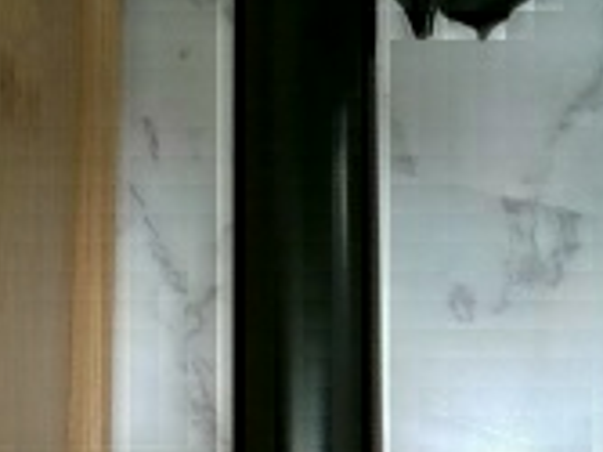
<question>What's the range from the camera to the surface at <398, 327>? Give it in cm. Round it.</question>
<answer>22 centimeters</answer>
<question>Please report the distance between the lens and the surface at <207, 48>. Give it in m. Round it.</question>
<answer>0.23 meters</answer>
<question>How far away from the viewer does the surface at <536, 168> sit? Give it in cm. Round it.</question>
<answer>22 centimeters</answer>
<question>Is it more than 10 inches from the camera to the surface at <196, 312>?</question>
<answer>no</answer>
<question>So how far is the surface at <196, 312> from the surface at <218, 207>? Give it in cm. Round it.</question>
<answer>2 centimeters</answer>
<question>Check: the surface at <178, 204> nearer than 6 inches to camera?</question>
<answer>no</answer>
